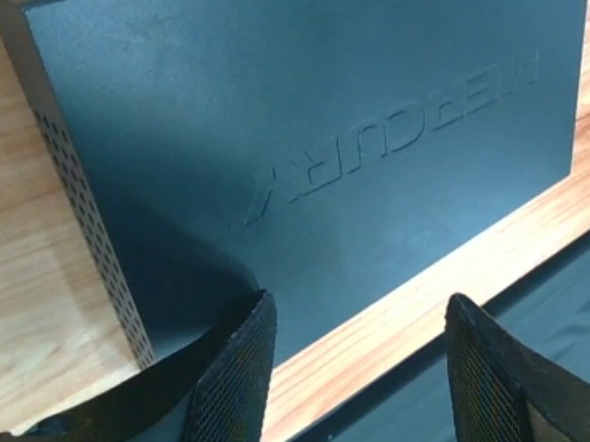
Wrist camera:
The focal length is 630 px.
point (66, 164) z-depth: 5 inches
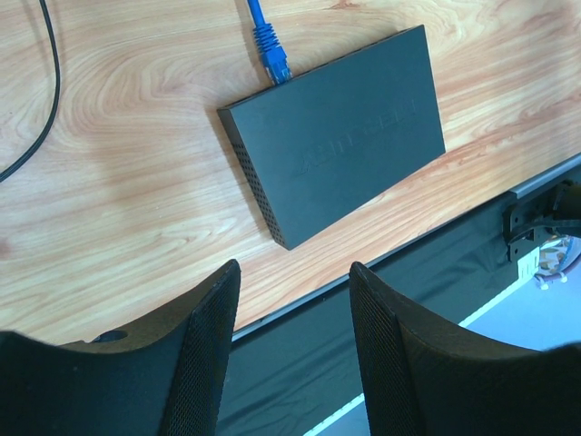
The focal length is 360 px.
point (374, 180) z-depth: 10 inches
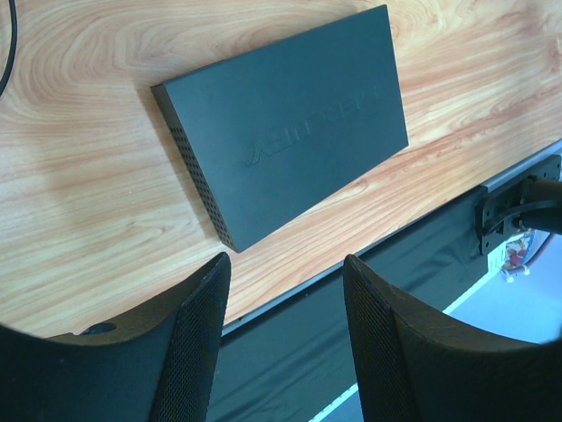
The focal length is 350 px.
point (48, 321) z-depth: 7 inches
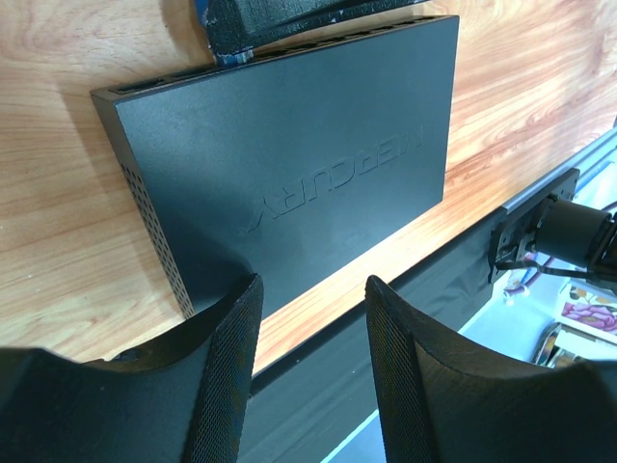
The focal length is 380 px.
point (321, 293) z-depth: 9 inches
